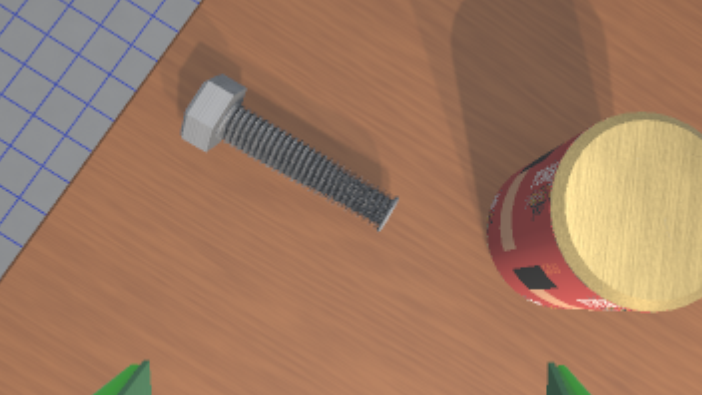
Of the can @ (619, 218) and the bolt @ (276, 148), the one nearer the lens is the can.
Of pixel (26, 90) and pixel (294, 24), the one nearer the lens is pixel (294, 24).
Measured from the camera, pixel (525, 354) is 37.8 centimeters away.
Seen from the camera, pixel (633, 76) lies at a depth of 39.9 centimeters.
